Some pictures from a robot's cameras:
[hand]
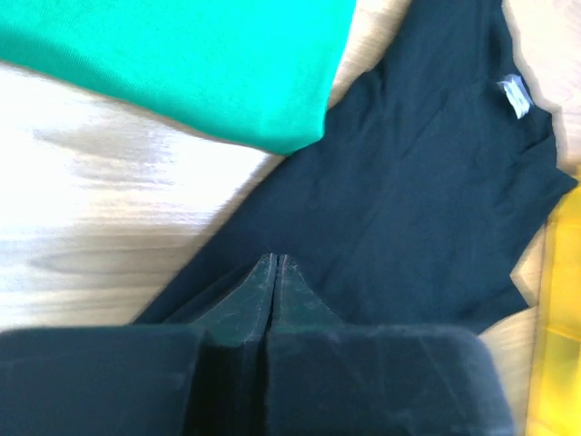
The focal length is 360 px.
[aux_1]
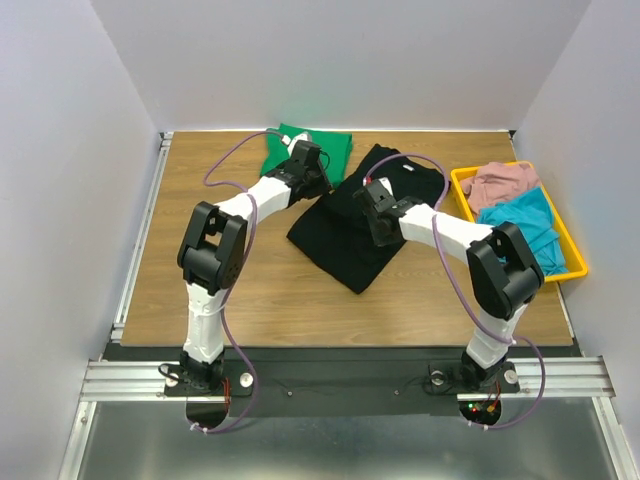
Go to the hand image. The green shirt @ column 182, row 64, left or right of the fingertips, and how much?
44 millimeters to the left

